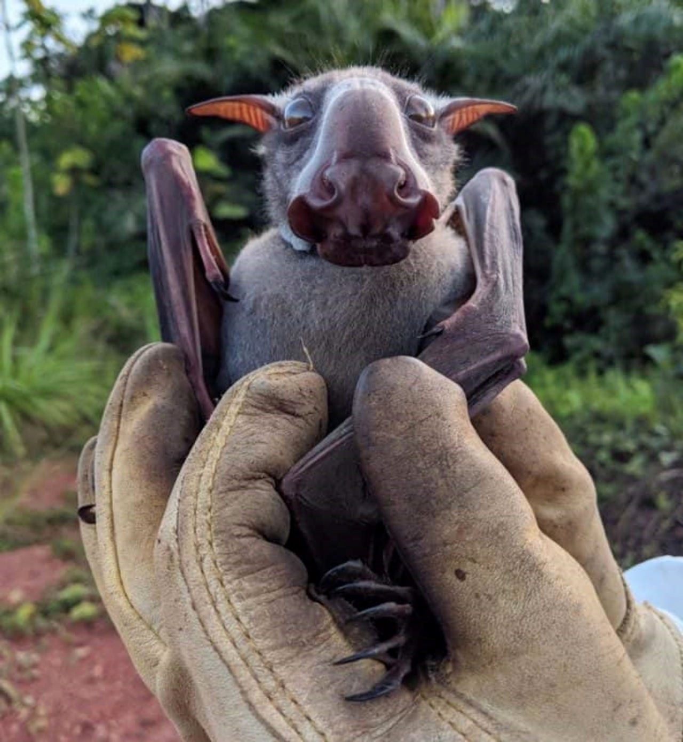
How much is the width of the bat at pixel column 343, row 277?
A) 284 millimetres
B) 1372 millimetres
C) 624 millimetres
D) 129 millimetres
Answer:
D) 129 millimetres
